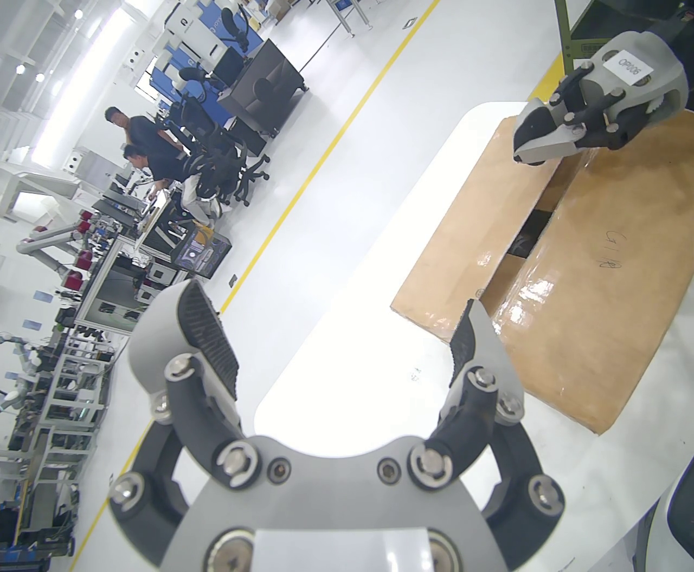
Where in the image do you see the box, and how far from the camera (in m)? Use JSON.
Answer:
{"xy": [586, 304], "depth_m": 0.222}

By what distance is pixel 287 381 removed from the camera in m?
0.654

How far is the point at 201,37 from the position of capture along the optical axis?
8.766 ft

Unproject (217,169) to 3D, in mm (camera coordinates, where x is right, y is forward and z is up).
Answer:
(-1328, 2799, 1311)

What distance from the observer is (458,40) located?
169.8 cm

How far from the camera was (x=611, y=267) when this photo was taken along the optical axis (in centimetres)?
21.8

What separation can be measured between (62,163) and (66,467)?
17.433ft

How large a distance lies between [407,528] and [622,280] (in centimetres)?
29.1

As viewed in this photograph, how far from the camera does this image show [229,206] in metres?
3.332

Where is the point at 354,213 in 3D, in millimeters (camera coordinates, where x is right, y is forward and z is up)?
(112, 1707, 500)

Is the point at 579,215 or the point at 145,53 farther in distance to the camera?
the point at 145,53

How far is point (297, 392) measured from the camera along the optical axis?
618 millimetres

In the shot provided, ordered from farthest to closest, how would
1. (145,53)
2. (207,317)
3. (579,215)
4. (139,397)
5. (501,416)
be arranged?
(145,53), (139,397), (579,215), (207,317), (501,416)

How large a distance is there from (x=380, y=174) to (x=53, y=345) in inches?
225.33

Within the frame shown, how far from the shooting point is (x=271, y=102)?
3036 mm

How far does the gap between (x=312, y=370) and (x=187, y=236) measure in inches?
100.72

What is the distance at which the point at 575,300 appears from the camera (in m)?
0.229

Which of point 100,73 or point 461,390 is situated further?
point 100,73
